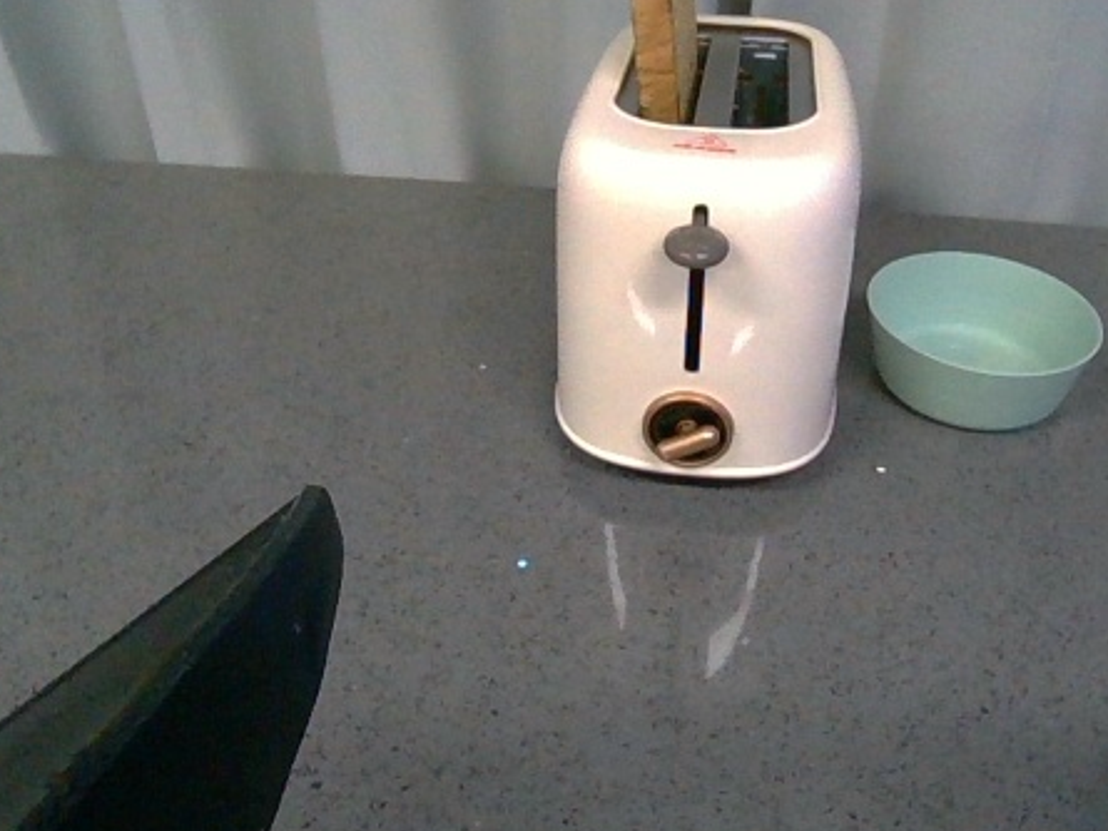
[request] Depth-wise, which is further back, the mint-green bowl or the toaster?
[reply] mint-green bowl
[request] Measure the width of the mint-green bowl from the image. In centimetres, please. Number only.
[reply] 11.3
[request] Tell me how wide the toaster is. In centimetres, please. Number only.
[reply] 12.0
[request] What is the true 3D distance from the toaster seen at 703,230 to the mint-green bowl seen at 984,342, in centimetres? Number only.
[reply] 27.5
